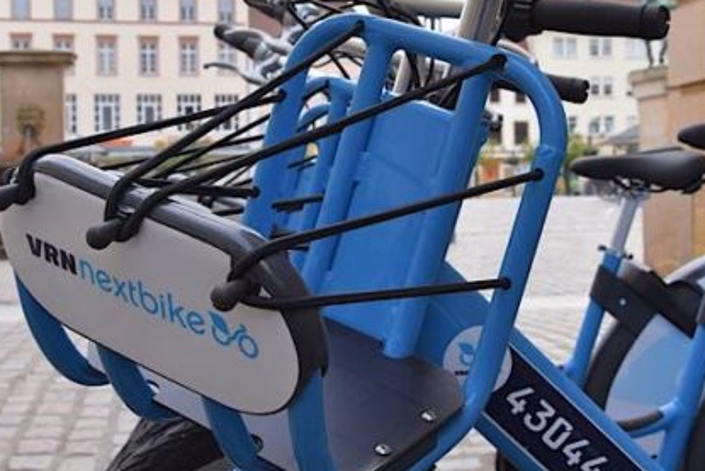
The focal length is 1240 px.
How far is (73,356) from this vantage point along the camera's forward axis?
142cm

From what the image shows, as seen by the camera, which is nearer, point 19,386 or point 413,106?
point 413,106

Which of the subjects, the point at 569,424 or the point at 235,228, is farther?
the point at 569,424

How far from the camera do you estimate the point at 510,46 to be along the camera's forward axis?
163 cm

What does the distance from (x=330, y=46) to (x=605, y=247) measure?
5.36ft

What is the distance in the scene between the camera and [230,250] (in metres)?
1.13

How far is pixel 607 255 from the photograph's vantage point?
2955mm

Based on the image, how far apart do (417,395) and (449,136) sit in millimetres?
300

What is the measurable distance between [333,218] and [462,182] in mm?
271

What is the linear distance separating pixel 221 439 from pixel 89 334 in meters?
0.18

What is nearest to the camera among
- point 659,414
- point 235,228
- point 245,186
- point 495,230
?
point 235,228

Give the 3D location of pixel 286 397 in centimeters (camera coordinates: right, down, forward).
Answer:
(-6, 14, 110)

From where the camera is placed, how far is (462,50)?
1.37m

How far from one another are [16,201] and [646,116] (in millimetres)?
7915

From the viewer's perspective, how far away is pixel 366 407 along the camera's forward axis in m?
1.40

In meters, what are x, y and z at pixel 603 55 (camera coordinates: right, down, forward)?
(15.45, -11.05, 74.94)

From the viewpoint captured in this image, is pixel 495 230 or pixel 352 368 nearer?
pixel 352 368

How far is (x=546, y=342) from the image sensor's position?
7112mm

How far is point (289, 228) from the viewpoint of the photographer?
5.92 ft

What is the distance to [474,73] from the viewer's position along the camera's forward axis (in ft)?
4.43

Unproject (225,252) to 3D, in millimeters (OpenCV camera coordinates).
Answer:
(-115, 15, 1129)

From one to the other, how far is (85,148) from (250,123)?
0.92 ft

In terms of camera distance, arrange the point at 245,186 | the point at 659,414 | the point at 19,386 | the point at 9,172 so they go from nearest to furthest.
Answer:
the point at 9,172 → the point at 245,186 → the point at 659,414 → the point at 19,386
